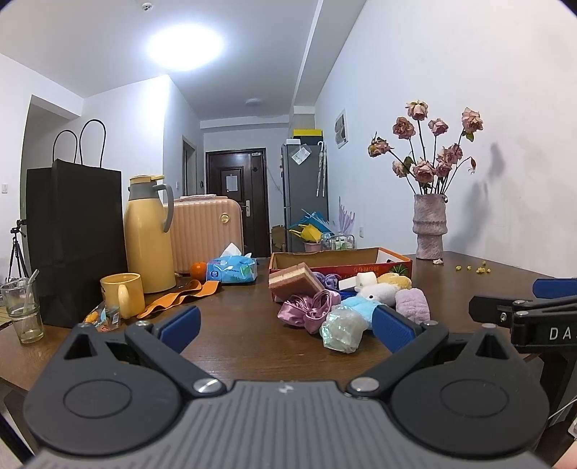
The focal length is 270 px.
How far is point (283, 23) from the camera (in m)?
1.935
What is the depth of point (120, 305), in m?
0.420
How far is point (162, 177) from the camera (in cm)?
65.2
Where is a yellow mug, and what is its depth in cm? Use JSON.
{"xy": [121, 294], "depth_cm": 42.5}
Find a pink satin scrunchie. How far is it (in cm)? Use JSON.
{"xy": [312, 307], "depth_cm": 41.7}
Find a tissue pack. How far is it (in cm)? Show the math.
Position in the image: (233, 269)
Edge pixels: (207, 270), (256, 268)
Span in the image = sqrt((256 - 207)^2 + (270 - 268)^2) = 49 px
Real span: about 13.4 cm
Depth = focal length * real span / span in the image = 270 * 13.4 / 49 = 73.8 cm
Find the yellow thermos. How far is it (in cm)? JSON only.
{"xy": [148, 235], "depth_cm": 62.3}
